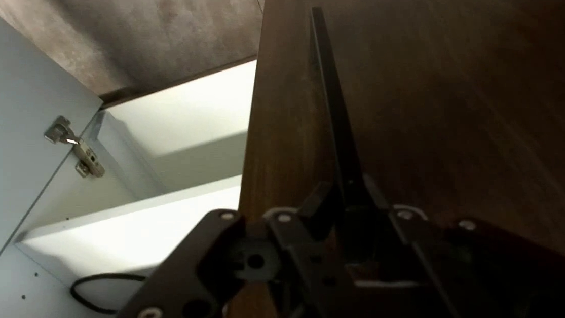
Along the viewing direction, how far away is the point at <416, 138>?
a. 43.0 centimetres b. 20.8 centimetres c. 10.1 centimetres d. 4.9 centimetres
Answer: b.
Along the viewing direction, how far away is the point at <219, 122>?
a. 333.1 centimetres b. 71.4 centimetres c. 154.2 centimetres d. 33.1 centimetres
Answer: b.
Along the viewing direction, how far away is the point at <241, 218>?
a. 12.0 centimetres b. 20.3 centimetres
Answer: a.
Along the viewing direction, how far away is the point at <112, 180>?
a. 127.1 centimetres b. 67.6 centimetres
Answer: b.
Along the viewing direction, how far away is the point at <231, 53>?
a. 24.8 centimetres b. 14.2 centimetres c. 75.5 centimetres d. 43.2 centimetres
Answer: c.
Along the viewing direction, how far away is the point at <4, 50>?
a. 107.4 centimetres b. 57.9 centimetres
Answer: b.
